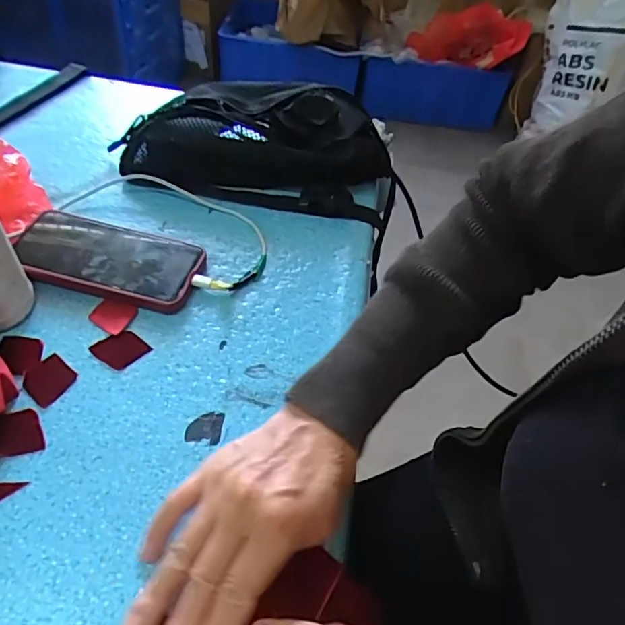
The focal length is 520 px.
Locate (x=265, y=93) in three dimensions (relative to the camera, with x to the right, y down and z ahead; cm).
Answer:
(-5.2, -24.1, 57.4)

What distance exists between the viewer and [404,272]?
14.79 inches

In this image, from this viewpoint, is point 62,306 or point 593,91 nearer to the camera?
point 62,306

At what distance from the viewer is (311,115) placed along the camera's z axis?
1.781 feet

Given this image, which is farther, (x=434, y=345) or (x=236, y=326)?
(x=236, y=326)

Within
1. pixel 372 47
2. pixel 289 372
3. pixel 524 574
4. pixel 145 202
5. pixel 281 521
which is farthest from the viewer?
pixel 372 47

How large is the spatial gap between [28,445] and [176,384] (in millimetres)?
106

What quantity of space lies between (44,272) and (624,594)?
440 mm

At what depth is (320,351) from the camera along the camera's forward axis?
0.428m

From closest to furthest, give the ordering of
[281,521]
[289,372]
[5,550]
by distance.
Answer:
[281,521], [5,550], [289,372]

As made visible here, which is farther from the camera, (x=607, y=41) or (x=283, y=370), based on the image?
(x=607, y=41)

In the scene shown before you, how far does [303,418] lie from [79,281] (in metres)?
0.236

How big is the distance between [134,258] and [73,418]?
15.2cm

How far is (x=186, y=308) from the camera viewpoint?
1.460 feet

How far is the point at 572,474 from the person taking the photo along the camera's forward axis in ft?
0.750

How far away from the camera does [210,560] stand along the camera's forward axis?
28.9cm

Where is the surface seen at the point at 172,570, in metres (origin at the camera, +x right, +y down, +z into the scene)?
(-0.080, 0.146, 0.295)

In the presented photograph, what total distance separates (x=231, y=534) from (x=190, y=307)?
21.0 centimetres

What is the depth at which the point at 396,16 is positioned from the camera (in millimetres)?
2084

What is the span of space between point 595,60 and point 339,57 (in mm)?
858

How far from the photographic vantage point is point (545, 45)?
186.5 centimetres

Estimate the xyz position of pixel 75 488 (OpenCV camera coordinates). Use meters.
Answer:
(-0.156, 0.116, 0.342)

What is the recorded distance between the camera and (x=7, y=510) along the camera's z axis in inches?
12.92
